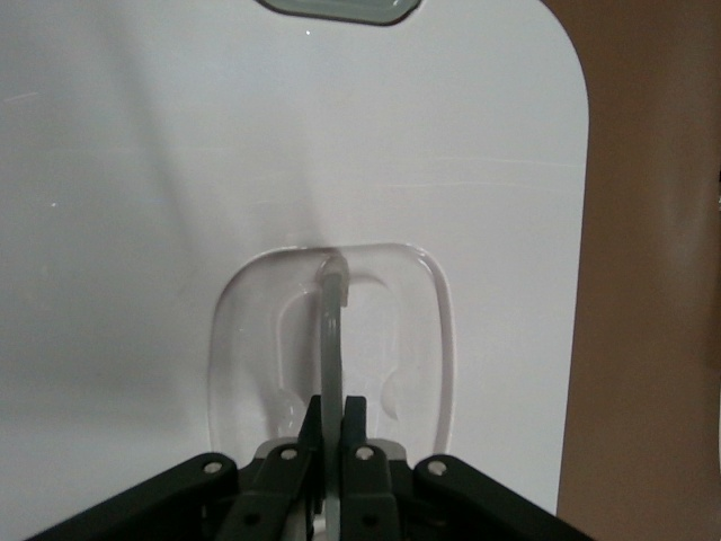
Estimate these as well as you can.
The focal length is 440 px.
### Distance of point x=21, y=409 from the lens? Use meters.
It's about 0.166 meters away.

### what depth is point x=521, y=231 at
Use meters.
Estimated at 0.178 meters.

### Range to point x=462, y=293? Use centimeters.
I'd say 17.4 centimeters.

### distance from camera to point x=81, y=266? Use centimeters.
Its depth is about 16.5 centimeters.

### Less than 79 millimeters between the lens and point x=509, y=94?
No

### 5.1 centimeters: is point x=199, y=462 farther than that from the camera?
Yes

